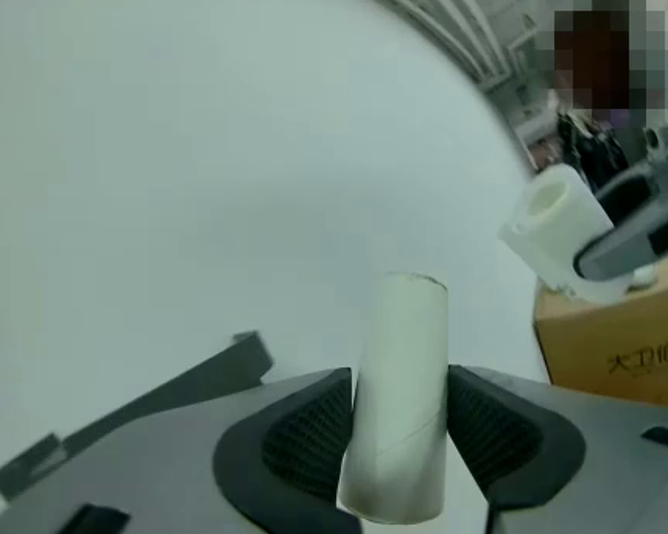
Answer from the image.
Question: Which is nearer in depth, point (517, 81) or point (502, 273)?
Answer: Point (502, 273).

